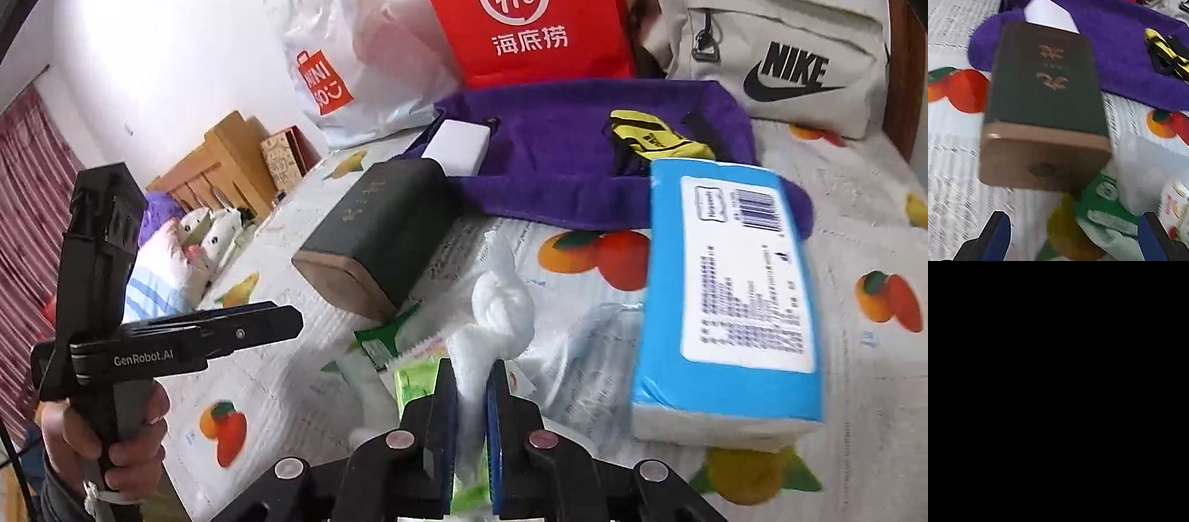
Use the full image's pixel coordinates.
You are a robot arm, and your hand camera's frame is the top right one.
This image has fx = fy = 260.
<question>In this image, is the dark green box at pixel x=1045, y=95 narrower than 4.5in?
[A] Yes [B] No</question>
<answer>[A] Yes</answer>
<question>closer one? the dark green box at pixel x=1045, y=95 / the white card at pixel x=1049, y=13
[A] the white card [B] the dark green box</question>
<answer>[B] the dark green box</answer>
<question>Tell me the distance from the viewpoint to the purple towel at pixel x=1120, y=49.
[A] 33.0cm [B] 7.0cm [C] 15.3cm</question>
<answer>[A] 33.0cm</answer>
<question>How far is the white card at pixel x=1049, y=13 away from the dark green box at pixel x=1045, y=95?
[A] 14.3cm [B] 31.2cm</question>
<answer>[A] 14.3cm</answer>
